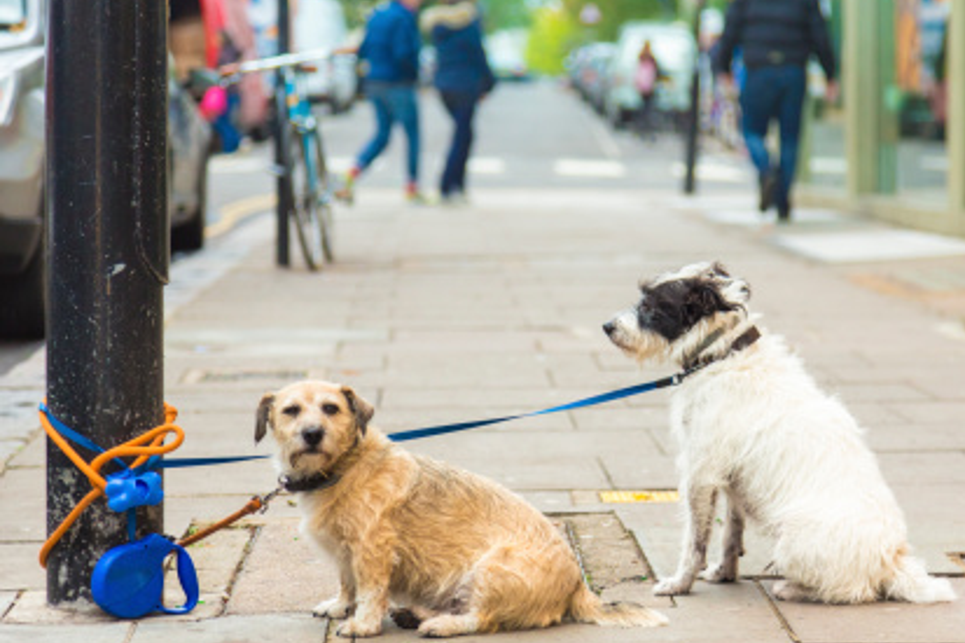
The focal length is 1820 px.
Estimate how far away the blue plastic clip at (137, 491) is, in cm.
424.2
